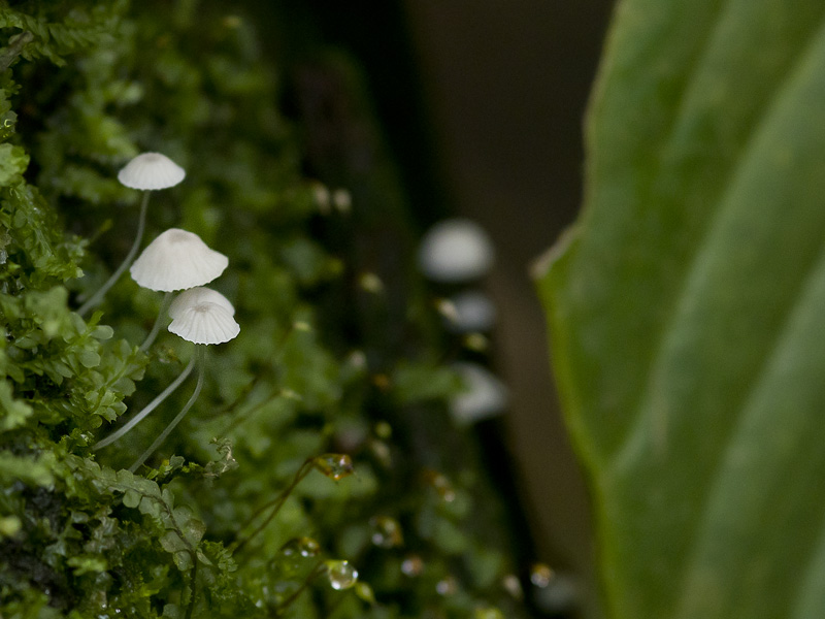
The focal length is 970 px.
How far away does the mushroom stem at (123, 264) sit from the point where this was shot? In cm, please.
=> Roughly 8.2 cm.
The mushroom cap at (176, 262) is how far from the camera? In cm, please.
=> Roughly 7.4 cm.
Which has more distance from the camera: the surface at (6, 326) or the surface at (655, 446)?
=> The surface at (655, 446) is deeper.
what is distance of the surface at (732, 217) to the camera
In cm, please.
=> 9.2 cm or so.
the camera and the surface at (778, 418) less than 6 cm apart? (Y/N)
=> N.
